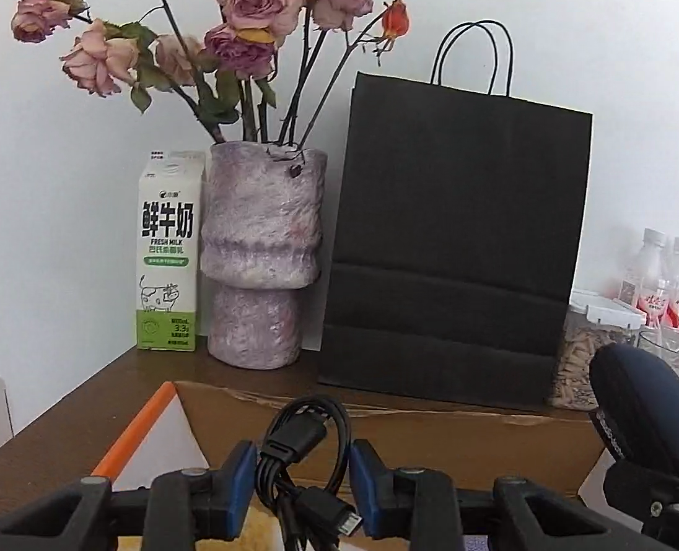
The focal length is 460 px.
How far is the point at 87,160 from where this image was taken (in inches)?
23.18

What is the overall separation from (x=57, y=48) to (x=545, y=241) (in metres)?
0.726

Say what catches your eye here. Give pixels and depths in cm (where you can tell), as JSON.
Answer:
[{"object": "black paper bag", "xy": [457, 245], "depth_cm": 46.3}, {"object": "open cardboard box", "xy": [370, 437]}, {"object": "milk carton", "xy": [169, 251], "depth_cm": 50.2}, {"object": "brown table", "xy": [17, 455], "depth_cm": 27.2}, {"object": "small coiled black cable", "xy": [308, 468]}, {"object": "yellow plush", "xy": [240, 542]}]

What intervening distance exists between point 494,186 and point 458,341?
0.165 m

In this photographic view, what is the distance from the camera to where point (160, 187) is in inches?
19.19

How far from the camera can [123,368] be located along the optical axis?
0.459m

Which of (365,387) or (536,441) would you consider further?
(365,387)

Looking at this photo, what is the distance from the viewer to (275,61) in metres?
0.392

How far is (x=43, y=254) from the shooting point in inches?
24.41

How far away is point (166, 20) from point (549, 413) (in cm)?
69.2

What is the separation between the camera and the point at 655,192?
0.531m

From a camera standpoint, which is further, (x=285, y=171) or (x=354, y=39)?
(x=354, y=39)

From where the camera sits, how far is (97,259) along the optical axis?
61.4 centimetres

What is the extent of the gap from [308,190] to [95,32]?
0.883 ft

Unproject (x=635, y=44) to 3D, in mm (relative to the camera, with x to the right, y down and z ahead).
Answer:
(420, -342, 497)

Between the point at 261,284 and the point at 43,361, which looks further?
the point at 43,361

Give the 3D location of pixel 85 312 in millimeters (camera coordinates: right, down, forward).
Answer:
(-385, 47, 630)

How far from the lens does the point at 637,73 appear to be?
506 millimetres
